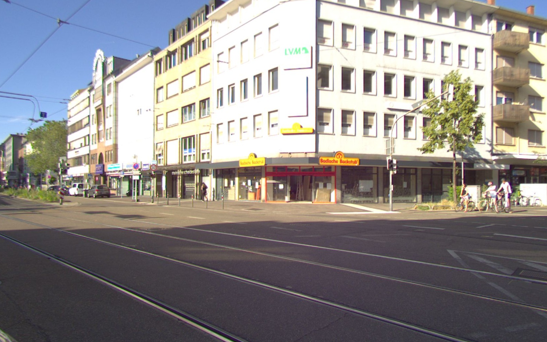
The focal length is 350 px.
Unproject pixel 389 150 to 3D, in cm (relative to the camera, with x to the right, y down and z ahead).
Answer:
(723, -121, 2118)

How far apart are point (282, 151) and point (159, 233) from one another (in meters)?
14.7

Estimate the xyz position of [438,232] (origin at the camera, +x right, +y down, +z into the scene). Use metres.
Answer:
(5.30, 1.90, 10.80)

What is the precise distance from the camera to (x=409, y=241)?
893cm

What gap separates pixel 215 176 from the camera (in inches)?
1220

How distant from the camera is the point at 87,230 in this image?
1143cm

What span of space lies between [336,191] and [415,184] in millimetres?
6961

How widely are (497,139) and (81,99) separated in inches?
2674

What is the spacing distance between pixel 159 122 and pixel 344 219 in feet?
104

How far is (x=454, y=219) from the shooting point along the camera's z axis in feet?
50.9

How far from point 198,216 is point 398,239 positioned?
35.6 ft

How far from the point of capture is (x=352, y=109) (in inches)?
987

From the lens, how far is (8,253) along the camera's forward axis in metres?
7.68

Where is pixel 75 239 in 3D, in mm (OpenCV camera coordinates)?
(-5367, 1804, 9669)

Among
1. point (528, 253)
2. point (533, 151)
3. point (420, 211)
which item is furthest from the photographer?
point (533, 151)

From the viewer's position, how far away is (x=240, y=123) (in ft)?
93.9

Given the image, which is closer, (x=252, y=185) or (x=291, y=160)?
(x=291, y=160)

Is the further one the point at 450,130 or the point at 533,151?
the point at 533,151

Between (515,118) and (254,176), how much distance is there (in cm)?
2244

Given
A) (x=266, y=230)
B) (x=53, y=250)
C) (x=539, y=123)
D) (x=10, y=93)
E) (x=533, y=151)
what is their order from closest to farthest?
(x=53, y=250) < (x=266, y=230) < (x=10, y=93) < (x=533, y=151) < (x=539, y=123)

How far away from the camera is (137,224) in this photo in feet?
43.8

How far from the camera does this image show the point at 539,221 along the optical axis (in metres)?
13.8

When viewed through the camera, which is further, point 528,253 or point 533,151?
point 533,151
